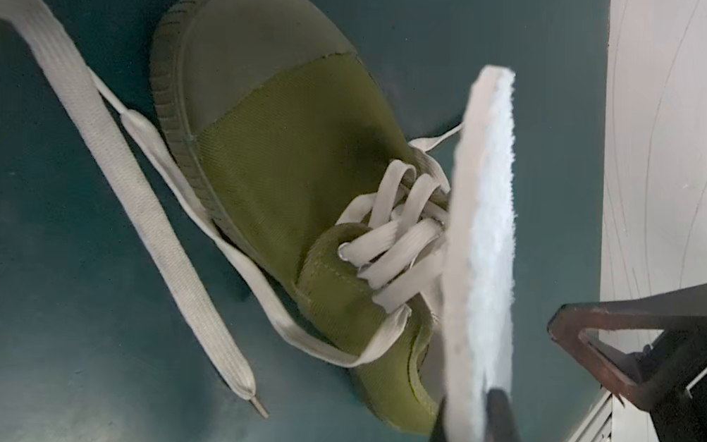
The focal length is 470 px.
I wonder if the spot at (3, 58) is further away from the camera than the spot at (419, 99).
Nope
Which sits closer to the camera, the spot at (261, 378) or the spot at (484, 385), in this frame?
The spot at (484, 385)
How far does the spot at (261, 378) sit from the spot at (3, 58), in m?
0.164 m
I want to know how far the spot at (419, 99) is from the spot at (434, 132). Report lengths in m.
0.027 m
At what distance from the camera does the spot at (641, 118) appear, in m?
0.553 m
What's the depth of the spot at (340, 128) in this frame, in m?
0.222 m
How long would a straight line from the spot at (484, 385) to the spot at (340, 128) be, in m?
0.161 m
